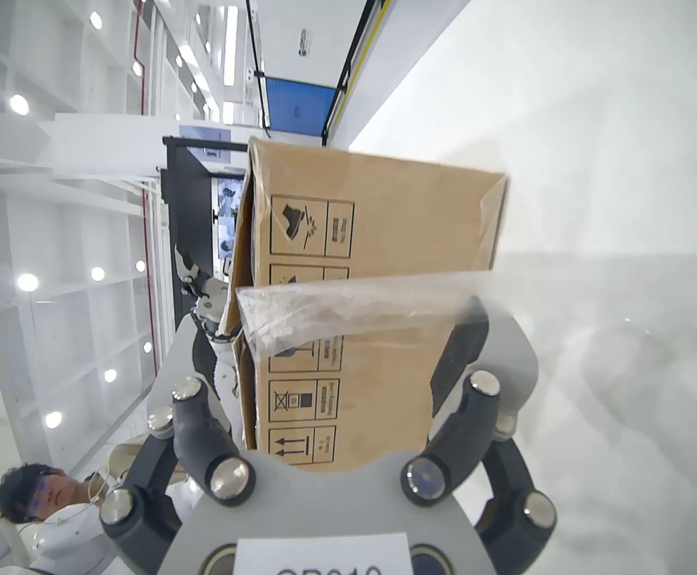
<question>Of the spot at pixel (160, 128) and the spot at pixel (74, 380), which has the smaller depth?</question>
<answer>The spot at pixel (160, 128).</answer>
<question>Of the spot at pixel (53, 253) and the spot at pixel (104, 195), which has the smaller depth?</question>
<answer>The spot at pixel (53, 253).</answer>
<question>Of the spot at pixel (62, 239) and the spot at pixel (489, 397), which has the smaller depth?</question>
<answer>The spot at pixel (489, 397).</answer>
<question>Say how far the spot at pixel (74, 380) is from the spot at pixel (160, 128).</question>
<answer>386 cm.</answer>
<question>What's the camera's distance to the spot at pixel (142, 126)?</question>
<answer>282 cm.</answer>
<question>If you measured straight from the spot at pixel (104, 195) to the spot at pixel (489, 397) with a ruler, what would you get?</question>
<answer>566 cm.</answer>
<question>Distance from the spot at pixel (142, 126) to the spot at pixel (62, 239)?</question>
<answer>210 cm.</answer>
